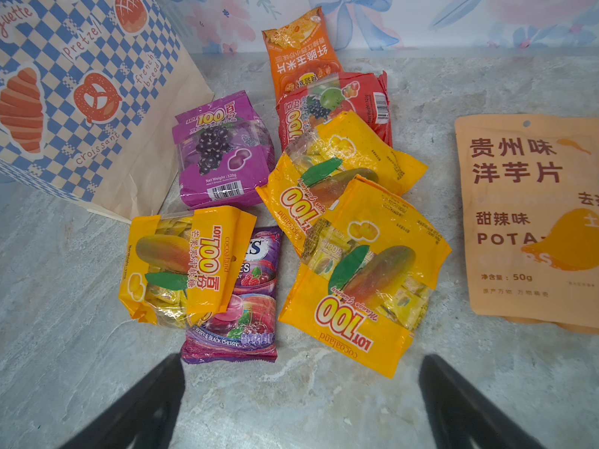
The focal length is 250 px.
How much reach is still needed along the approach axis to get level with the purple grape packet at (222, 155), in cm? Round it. 31 cm
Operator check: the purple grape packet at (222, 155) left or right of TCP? left
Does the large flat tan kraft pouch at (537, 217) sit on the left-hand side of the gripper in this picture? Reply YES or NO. NO
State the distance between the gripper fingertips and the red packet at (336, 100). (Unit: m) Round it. 0.35 m
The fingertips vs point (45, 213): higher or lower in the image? lower
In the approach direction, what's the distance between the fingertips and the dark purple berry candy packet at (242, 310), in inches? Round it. 7 in
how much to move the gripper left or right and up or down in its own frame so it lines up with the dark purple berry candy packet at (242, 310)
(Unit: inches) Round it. left 3 in, down 6 in
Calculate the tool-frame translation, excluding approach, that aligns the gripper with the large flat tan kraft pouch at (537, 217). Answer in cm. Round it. right 26 cm, down 3 cm
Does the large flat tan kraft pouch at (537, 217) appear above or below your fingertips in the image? above
